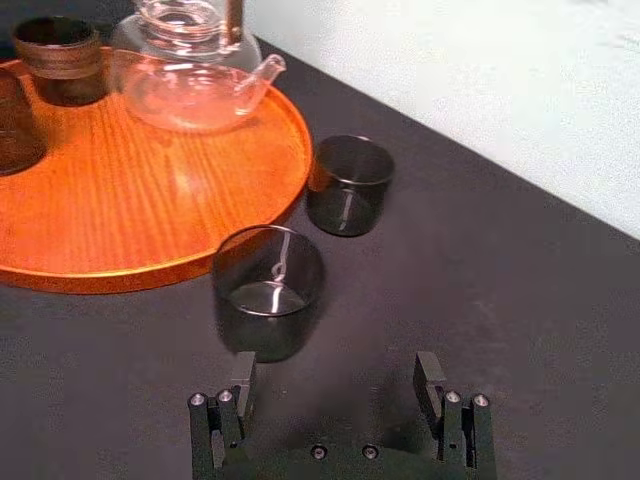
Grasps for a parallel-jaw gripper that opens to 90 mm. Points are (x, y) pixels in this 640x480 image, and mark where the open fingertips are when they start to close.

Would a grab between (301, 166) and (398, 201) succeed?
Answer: Yes

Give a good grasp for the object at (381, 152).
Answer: [[298, 172], [397, 199]]

